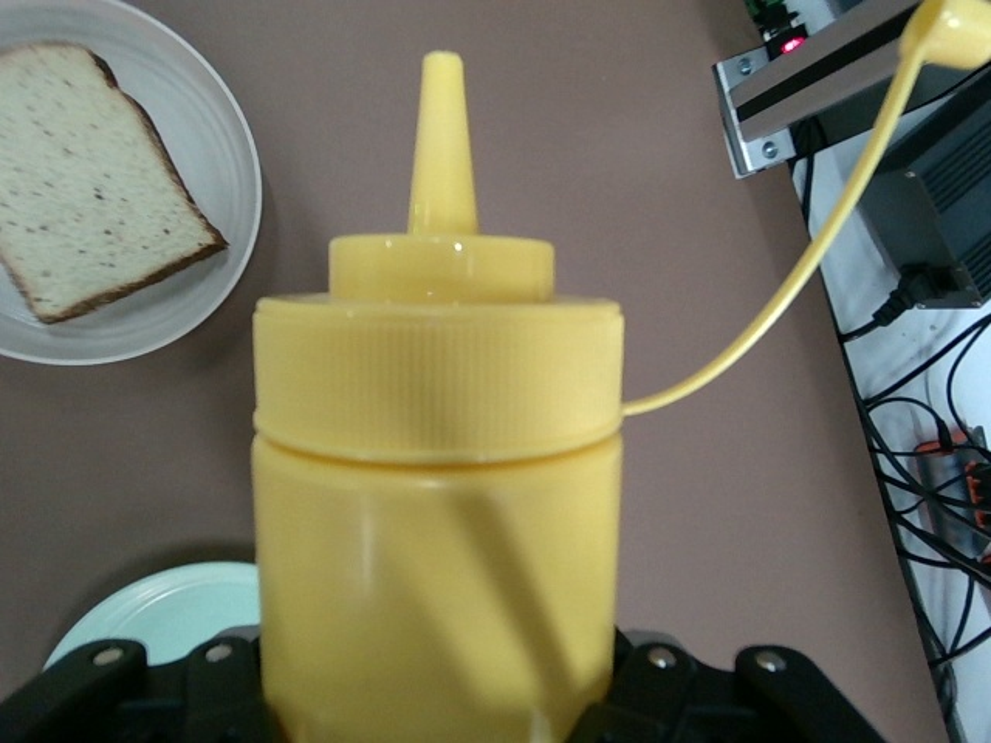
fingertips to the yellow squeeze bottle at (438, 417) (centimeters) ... 11.0
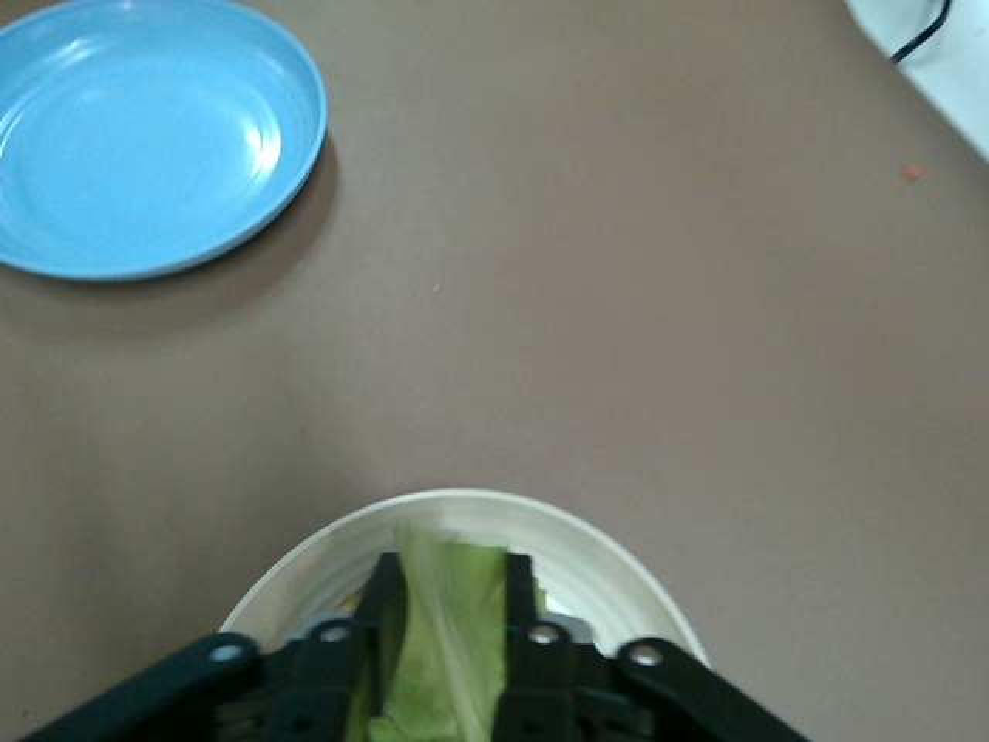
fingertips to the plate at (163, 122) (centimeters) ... 32.4
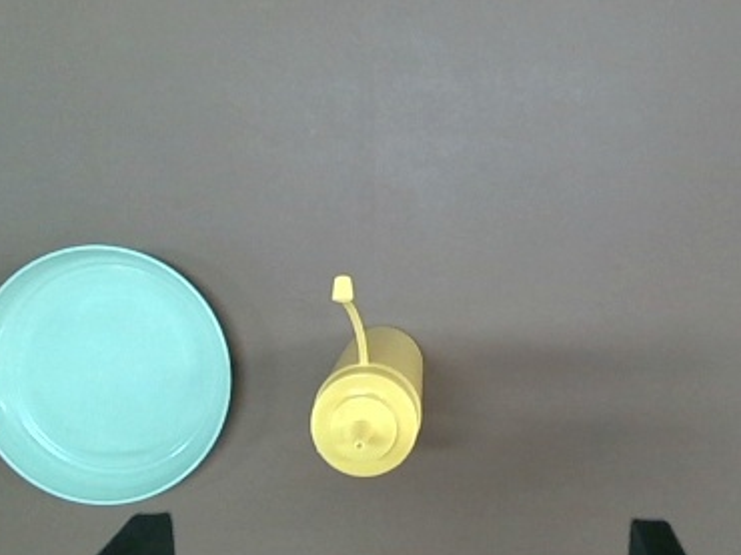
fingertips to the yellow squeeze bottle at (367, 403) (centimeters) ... 27.4
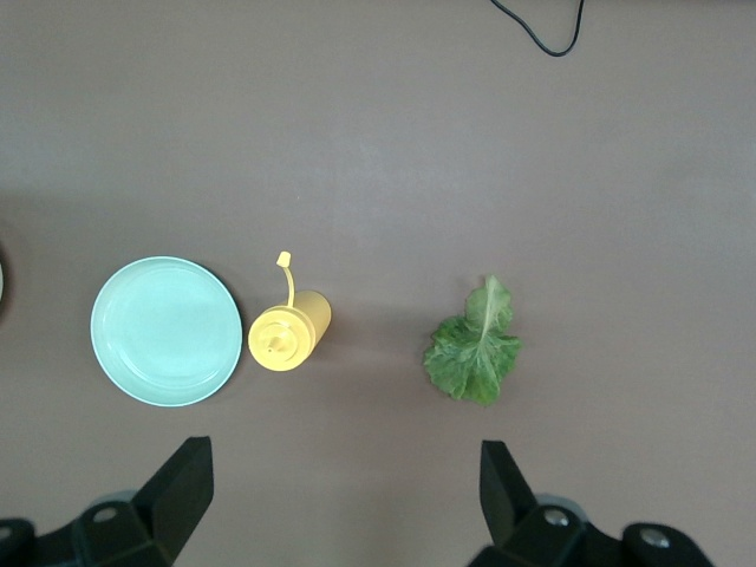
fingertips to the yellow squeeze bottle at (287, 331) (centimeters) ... 28.7
